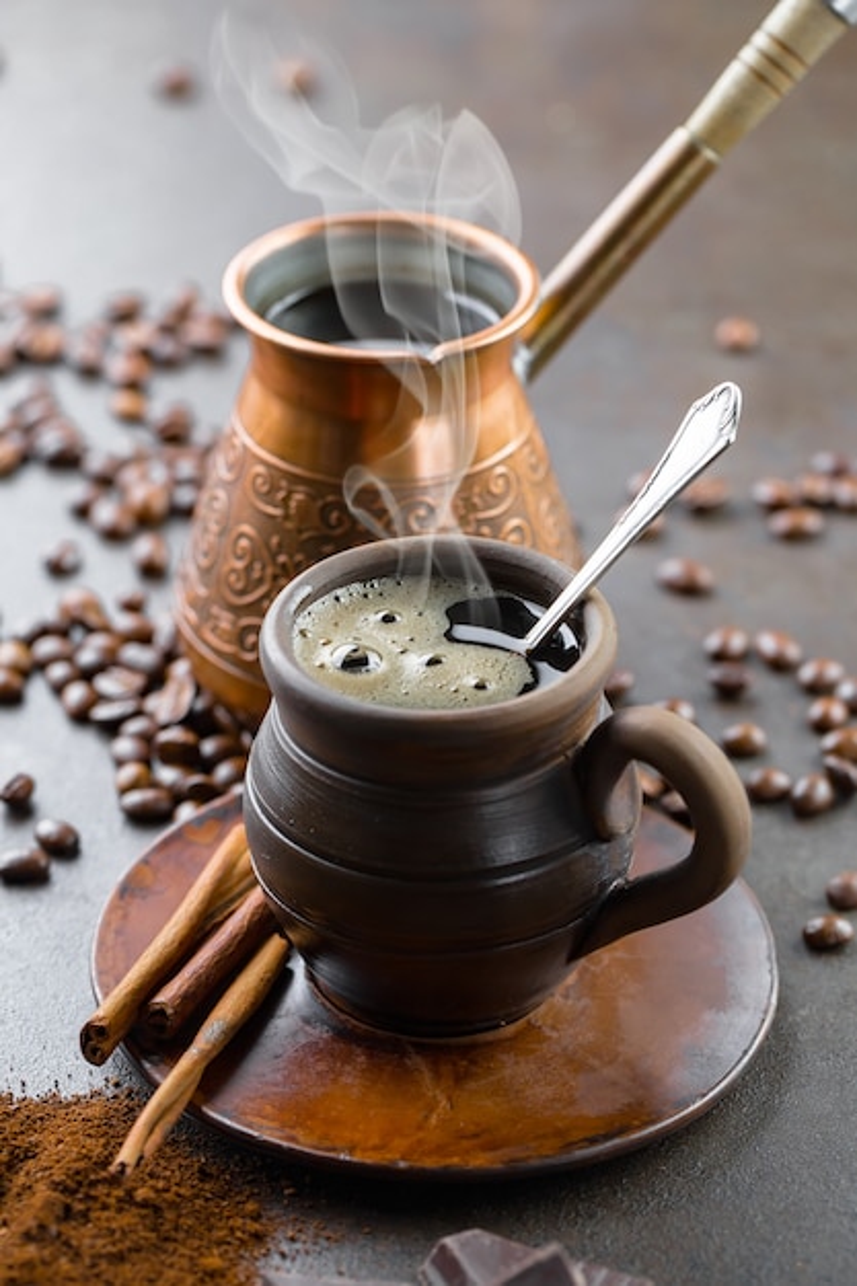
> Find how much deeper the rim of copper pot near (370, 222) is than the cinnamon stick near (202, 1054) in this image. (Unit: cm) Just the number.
11.8
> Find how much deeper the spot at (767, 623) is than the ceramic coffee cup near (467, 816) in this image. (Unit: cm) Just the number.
22.5
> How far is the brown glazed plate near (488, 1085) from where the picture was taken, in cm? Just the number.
57.3
